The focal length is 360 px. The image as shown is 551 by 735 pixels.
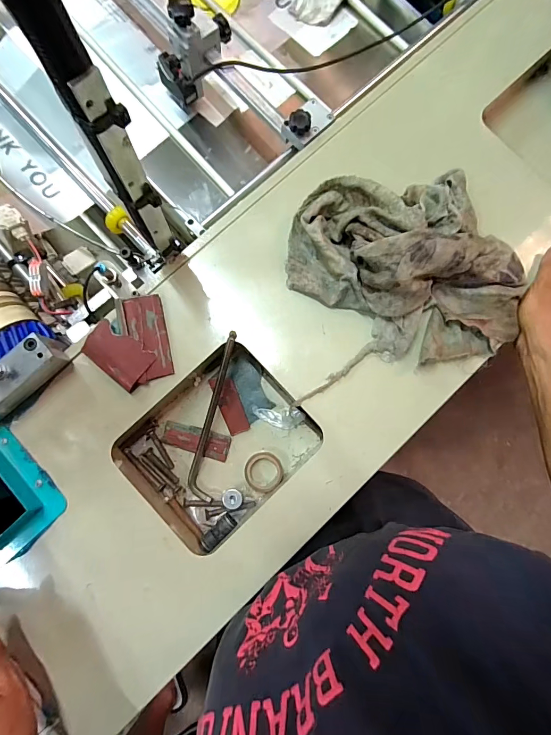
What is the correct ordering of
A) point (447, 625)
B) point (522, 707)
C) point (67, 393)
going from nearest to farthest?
point (522, 707)
point (447, 625)
point (67, 393)

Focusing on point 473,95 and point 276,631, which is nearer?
point 276,631

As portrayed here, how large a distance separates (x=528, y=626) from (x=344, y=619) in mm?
112

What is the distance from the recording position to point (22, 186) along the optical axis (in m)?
0.52

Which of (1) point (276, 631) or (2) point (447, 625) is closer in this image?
(2) point (447, 625)

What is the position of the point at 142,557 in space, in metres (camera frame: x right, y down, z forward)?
(-0.139, 0.198, 0.381)

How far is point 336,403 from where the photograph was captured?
0.41m

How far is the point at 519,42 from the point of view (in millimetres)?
463

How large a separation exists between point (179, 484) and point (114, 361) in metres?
0.17

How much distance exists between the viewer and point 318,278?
0.41 metres

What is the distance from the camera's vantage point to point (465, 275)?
15.80 inches

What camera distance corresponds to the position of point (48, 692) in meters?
0.36

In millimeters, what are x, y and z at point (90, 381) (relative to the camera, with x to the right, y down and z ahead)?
(-206, 15, 404)

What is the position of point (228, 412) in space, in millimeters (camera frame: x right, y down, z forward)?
(-58, 56, 450)

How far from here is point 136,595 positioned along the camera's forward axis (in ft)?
1.23

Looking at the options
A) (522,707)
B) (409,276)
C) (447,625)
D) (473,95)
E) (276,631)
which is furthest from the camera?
(473,95)

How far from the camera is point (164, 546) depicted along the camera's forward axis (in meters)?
0.38

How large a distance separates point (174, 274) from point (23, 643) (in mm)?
417

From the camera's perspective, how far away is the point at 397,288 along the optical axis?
379mm

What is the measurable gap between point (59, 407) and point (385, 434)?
36.2cm

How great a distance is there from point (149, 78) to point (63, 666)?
75.5cm

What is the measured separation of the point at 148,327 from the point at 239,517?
246 mm
